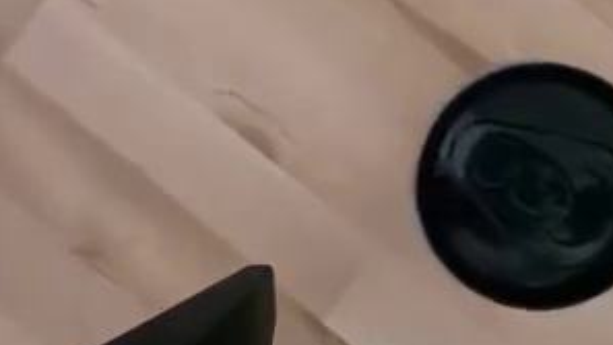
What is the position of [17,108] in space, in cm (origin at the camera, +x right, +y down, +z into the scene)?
(-13.0, -2.9, 33.3)

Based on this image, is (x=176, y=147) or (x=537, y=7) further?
(x=176, y=147)

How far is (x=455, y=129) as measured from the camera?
143 millimetres

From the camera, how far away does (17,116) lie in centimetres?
33.3

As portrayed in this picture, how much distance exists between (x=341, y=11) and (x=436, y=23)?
1.68 inches

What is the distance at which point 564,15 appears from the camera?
0.281m

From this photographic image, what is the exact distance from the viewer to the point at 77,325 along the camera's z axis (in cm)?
33.3

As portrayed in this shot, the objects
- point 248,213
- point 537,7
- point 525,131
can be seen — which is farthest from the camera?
point 248,213

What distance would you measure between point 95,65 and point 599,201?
0.251 meters

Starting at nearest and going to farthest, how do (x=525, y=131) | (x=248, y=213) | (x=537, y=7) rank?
(x=525, y=131)
(x=537, y=7)
(x=248, y=213)

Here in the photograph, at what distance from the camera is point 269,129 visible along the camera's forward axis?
310mm

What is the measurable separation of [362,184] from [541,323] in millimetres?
103

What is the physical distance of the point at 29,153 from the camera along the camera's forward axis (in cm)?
33.3

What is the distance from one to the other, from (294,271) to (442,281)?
6.8 centimetres

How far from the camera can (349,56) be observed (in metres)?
0.301

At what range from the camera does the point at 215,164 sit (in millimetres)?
316

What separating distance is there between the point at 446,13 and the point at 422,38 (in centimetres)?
1.5

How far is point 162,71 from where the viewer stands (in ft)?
1.045

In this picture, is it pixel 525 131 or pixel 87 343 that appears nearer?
pixel 525 131

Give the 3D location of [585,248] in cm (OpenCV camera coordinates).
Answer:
(6.1, 1.7, 13.8)

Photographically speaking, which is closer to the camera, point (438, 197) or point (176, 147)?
point (438, 197)

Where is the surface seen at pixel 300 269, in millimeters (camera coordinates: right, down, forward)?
(-1, 44, 310)
